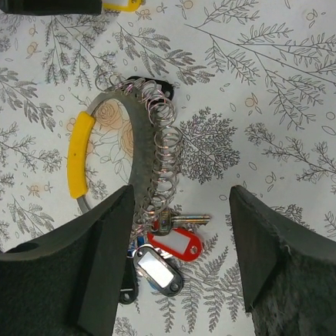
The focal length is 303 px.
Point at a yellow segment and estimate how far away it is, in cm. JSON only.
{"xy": [78, 154], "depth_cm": 28.2}
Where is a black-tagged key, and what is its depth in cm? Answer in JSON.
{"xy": [157, 268], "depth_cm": 25.0}
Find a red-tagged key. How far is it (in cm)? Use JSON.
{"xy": [173, 244], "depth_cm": 24.9}
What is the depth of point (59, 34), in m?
0.307
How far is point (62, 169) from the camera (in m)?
0.292
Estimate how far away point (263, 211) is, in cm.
10.7
